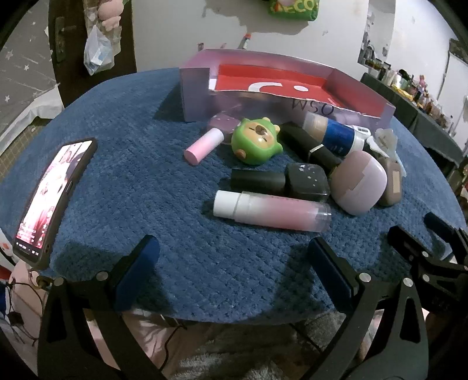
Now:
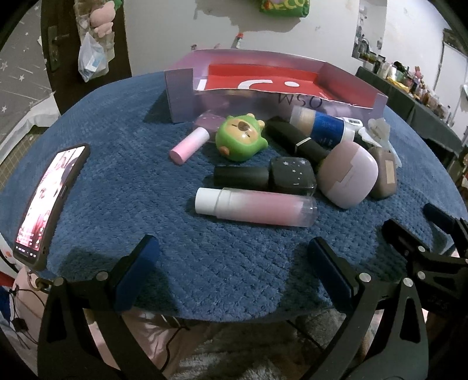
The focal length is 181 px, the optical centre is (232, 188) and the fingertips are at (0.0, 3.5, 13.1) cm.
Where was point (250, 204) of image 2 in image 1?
[268, 209]
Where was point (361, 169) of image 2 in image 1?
[371, 178]
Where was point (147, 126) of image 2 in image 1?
[158, 123]
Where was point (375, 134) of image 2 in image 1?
[382, 143]
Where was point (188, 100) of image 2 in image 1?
[202, 100]
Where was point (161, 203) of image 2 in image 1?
[176, 204]
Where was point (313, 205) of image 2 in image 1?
[327, 211]
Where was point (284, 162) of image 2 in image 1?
[299, 169]
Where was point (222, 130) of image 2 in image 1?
[239, 133]
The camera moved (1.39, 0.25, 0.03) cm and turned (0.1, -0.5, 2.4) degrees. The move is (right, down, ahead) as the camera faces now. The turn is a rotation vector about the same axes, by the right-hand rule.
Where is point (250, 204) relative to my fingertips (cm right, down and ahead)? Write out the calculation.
Match in image 1: (268, 209)
Lens distortion: small
Corrected for the turn = (268, 209) rotated by (-0.1, 0.5, -2.4) degrees = (271, 208)
Parallax in x = 271 - 250 = 21 px
Pixels from centre = 271 - 232 = 39 px
Depth = (focal length × move right - pixels from centre × move ahead) / parallax = (181 × 1.39 - 39 × 0.03) / 21 = (251.59 - 1.17) / 21 = 250.42 / 21 = 11.9 cm
Right of the camera = (x - centre x) × depth / focal length = (250 - 232) × 11.9 / 181 = 1.2 cm
Down from the camera = (y - centre y) × depth / focal length = (204 - 188) × 11.9 / 181 = 1.1 cm
From the fingertips = (right, down, depth) - fingertips = (1.2, 1.1, 11.9) - (0.0, 3.5, 13.1) = (1.2, -2.4, -1.2) cm
Between the fingers? no
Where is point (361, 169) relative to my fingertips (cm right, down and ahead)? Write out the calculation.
Match in image 1: (371, 178)
Lens distortion: too large to triangulate
Estimated depth ≈ 11.1 cm
Right of the camera ≈ 9.8 cm
Down from the camera ≈ -1.5 cm
From the fingertips = (right, down, depth) - fingertips = (9.8, -1.5, 11.1) - (0.0, 3.5, 13.1) = (9.8, -5.0, -2.0) cm
Between the fingers? no
